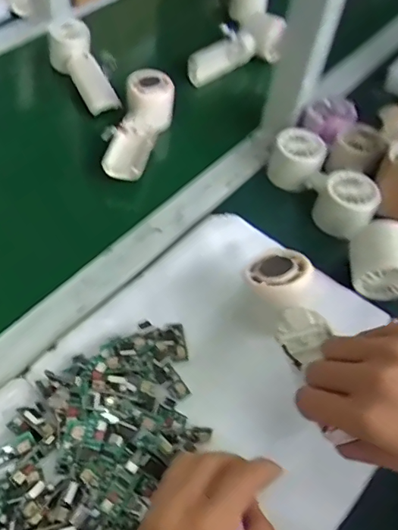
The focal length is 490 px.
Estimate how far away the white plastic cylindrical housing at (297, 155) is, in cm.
57.4
